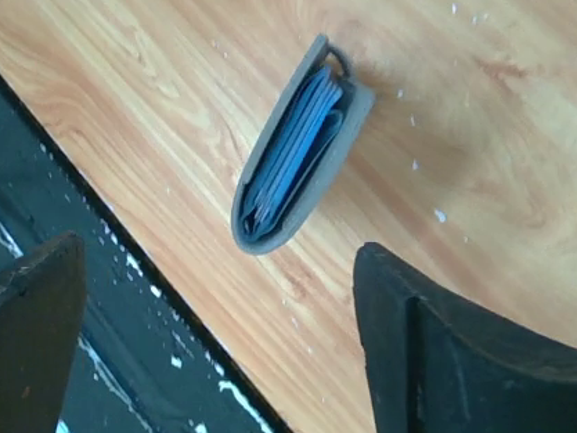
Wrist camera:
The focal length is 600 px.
(1) Checking: how far is the card holder at 300,145 from point 260,291? Roughly is fine.
Solution: 10 centimetres
(2) How far away does the card holder at 300,145 sit from the point where this was shot? Roughly is fine.
Solution: 26 centimetres
(3) What's the camera depth reading for point 317,385? Roughly is fine.
Solution: 32 centimetres
(4) How far into the scene is point 260,291, counting from the camera? Roughly is fine.
Solution: 33 centimetres
(5) What distance separates point 64,191 from the camera? Roughly is fine.
Solution: 37 centimetres
(6) Report the depth value at point 35,428. Roughly is fine.
Solution: 11 centimetres
(7) Is it the case that point 346,285 lies farther from the camera than point 424,358?
Solution: Yes
